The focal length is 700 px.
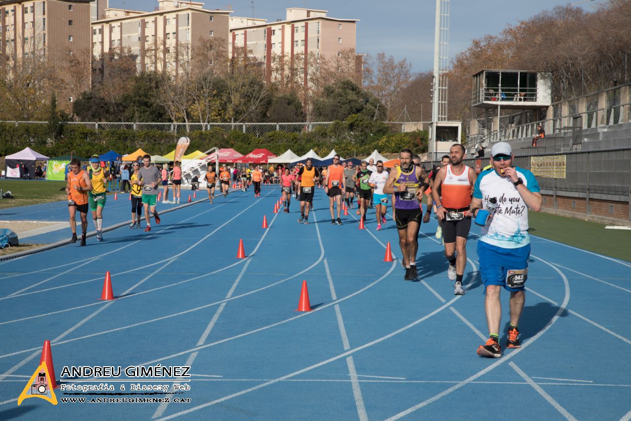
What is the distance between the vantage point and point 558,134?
3891 centimetres

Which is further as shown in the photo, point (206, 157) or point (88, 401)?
point (206, 157)

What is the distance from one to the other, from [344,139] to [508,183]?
6171 cm

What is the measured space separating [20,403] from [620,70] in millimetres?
50626

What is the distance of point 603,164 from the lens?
22266 millimetres

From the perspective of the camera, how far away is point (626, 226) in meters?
19.9

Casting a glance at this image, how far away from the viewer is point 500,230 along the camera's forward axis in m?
6.46

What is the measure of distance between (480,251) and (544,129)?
38381 mm

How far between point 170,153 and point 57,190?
14.0 meters

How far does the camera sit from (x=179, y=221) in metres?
22.7

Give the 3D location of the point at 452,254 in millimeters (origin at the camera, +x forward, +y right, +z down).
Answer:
(10438, 2049, 662)

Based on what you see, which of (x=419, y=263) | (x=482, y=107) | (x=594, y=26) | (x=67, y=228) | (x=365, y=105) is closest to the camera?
(x=419, y=263)

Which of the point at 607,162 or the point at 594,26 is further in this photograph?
the point at 594,26

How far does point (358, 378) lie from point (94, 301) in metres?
4.65

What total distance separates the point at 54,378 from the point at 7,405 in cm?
46

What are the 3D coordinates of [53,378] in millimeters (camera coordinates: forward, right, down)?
(5543, -2073, 1332)

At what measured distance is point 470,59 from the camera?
7906 centimetres

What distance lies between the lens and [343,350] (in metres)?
6.84

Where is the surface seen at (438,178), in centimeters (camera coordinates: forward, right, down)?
(998, 176, -46)

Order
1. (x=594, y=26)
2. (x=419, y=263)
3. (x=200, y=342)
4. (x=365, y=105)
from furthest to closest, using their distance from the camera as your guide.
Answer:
(x=365, y=105) > (x=594, y=26) > (x=419, y=263) > (x=200, y=342)

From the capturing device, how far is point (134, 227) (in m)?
19.9

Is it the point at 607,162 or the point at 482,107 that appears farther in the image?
the point at 482,107

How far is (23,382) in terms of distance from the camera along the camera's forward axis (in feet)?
18.8
